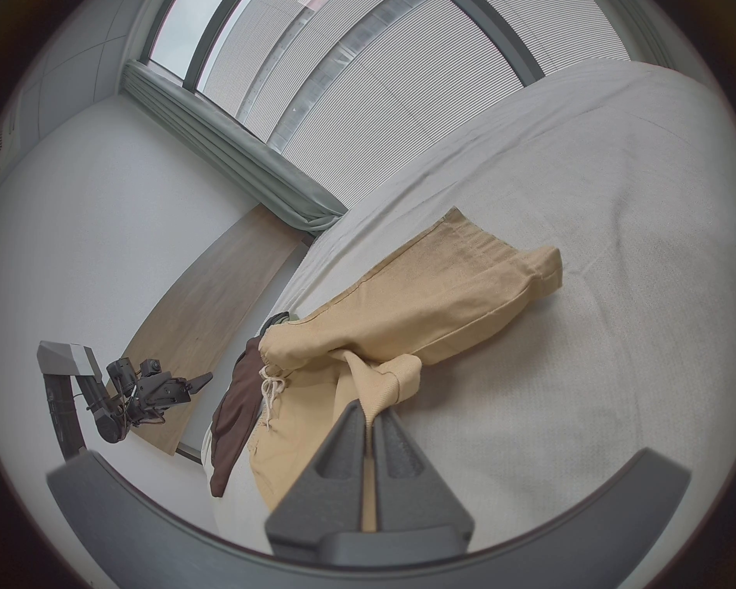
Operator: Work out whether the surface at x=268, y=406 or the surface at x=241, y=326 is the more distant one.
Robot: surface at x=241, y=326
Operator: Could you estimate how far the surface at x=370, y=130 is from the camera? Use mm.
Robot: 889
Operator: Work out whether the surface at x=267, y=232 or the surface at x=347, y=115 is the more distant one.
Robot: surface at x=267, y=232
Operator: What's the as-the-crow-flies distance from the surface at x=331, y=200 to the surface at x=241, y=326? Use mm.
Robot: 912
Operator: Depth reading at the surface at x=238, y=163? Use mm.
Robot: 983
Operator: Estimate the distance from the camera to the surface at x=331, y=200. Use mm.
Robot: 1205
